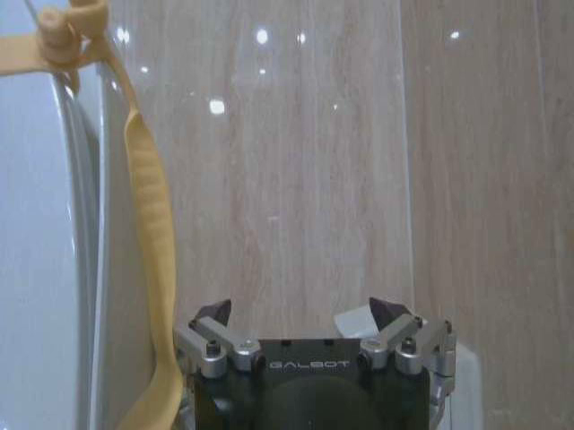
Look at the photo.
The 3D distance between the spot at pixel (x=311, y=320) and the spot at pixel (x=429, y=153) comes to 28.2 cm.
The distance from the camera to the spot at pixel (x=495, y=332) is 32.5 cm.
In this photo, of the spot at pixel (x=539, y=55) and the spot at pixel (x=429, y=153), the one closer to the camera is the spot at pixel (x=539, y=55).
